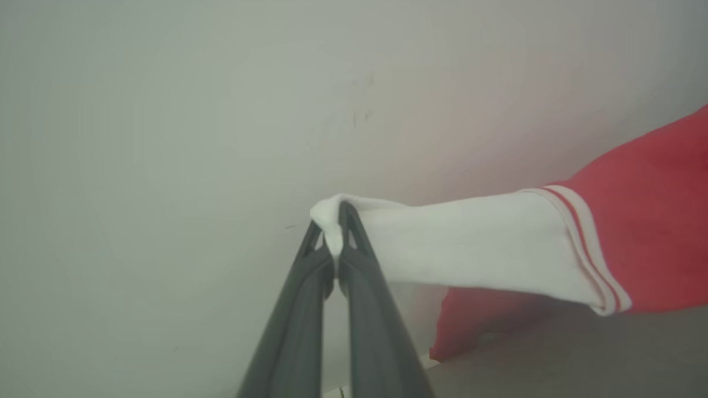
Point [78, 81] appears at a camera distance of 228 millimetres.
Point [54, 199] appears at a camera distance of 266 millimetres.
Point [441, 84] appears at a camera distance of 273 millimetres.
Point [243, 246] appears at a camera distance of 328 millimetres.
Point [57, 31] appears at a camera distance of 205 millimetres.
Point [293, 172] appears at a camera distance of 294 millimetres.
